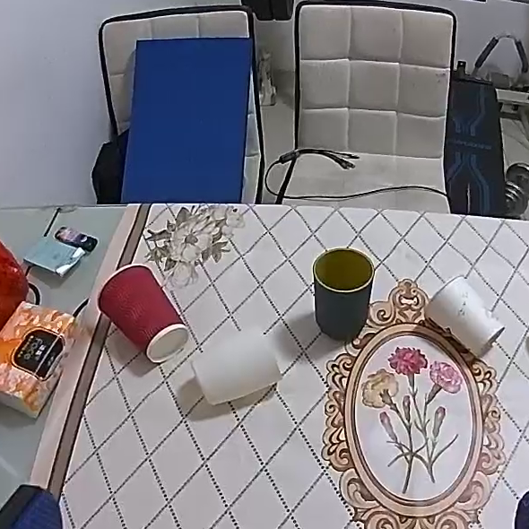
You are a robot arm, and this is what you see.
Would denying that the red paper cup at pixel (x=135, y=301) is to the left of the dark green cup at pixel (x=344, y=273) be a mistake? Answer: Yes
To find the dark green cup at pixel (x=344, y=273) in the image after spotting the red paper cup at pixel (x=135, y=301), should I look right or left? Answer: Right
